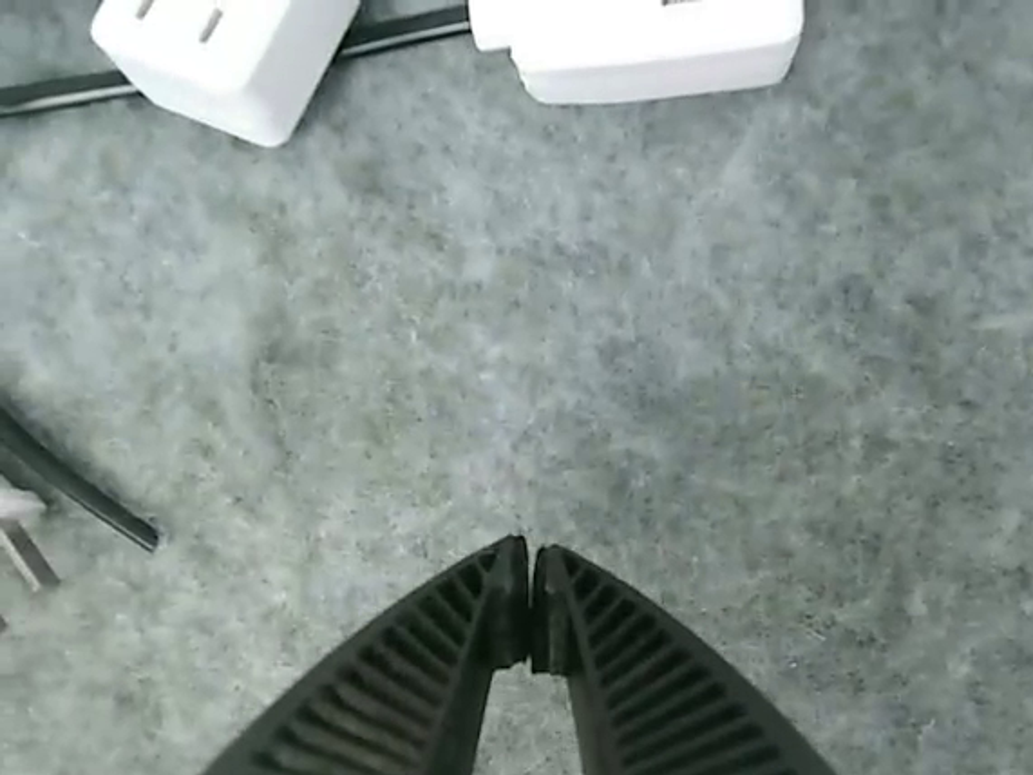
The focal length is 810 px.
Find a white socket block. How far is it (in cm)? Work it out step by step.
Location: (576, 49)
Edges: (511, 51), (795, 51)
Apparent size = 795 − 511 = 284 px
Actual size ≈ 4.9 cm
Distance from the camera = focal length × actual size / apparent size = 810 × 4.9 / 284 = 14.0 cm
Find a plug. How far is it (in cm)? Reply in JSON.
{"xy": [230, 64], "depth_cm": 13.1}
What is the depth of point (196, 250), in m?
0.156
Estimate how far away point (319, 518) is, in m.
0.156
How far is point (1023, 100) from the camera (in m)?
0.162
